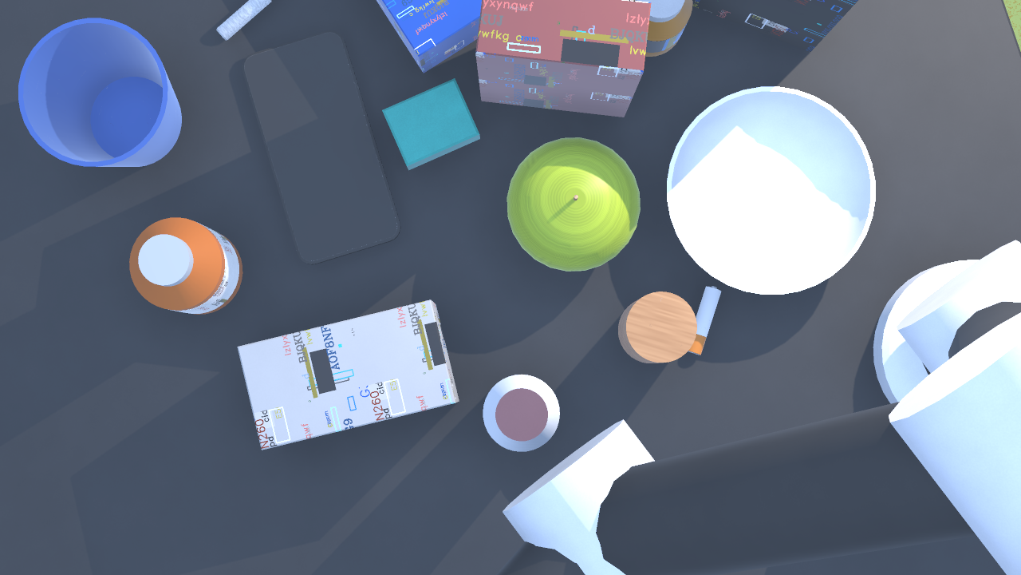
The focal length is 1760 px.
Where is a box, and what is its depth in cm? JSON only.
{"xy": [562, 53], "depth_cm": 98.0}
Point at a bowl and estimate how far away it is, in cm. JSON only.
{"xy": [770, 190], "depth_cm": 114.7}
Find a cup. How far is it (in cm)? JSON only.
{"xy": [99, 96], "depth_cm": 115.1}
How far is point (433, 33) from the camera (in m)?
1.09
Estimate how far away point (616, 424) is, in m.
1.03
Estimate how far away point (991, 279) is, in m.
1.00
